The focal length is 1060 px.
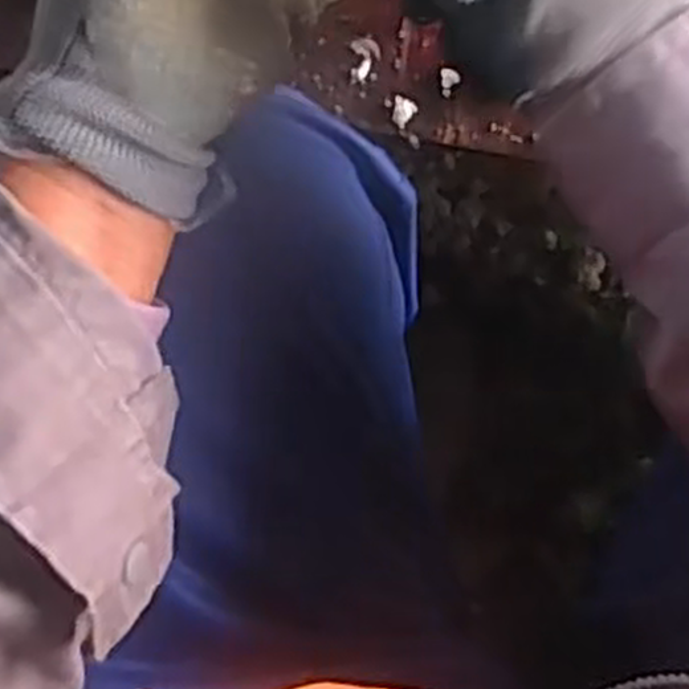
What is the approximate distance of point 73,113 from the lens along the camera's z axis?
0.334 meters

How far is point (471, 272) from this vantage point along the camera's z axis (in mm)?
767

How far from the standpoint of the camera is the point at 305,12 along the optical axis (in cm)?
37.5

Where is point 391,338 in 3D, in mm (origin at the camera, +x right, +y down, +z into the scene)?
(21, -4, 444)

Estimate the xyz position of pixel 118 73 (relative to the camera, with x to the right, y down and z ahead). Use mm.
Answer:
(-68, -83, 329)

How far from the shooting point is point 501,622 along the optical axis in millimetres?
784

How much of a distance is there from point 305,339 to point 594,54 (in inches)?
6.87

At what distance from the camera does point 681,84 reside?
278 millimetres

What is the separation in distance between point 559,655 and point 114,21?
1.946 ft

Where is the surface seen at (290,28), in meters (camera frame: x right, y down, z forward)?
(-0.019, -0.113, 0.373)

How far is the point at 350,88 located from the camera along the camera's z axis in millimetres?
468

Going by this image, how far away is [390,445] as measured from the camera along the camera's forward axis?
0.440 metres

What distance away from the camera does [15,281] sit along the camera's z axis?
33.1cm

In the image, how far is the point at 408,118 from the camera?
0.463 m
